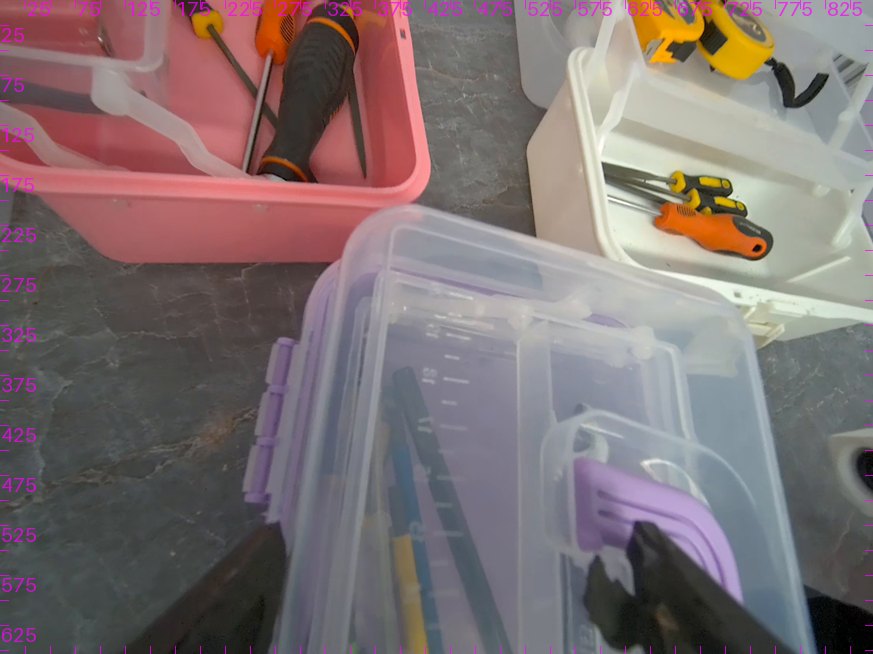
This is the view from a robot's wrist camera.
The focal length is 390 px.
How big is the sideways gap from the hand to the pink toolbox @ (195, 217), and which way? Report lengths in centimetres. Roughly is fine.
left 10cm
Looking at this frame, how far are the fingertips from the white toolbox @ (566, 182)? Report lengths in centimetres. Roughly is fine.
21cm
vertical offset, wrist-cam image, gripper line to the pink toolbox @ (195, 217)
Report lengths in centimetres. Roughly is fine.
up 5cm
